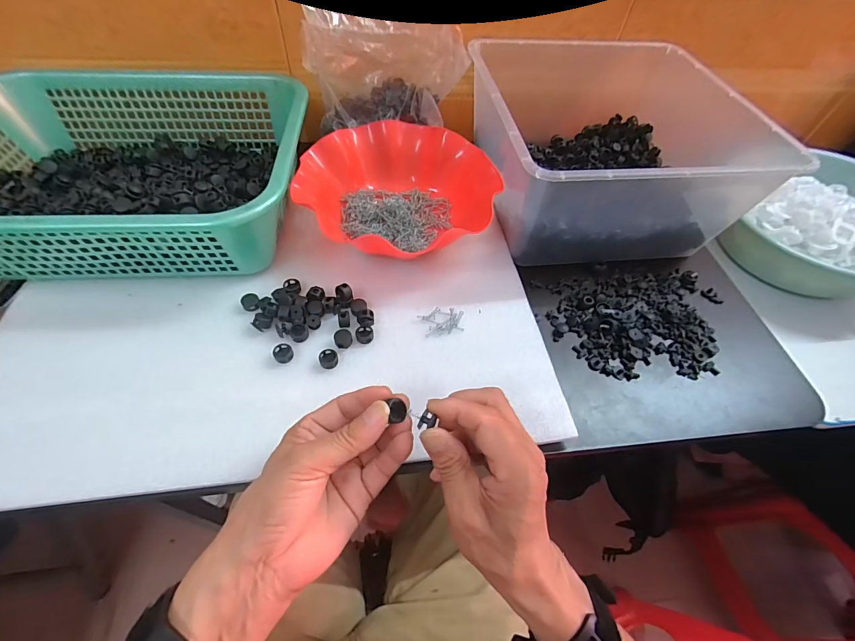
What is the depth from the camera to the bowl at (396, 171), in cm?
45.6
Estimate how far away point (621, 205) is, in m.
0.407
